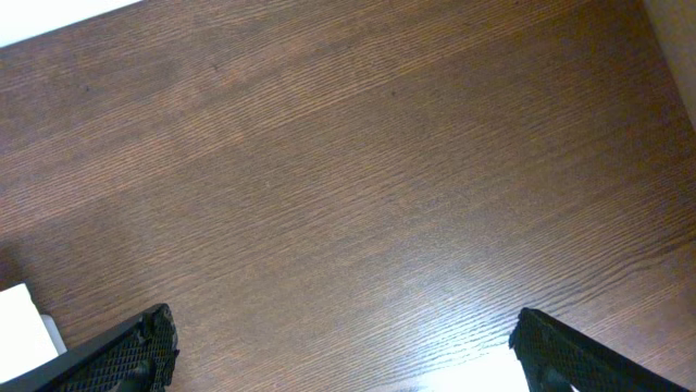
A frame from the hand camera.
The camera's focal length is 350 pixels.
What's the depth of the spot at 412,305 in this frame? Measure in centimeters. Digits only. 32.4
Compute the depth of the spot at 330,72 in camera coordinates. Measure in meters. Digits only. 0.328
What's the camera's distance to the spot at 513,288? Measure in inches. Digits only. 13.1
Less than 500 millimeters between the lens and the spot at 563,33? Yes
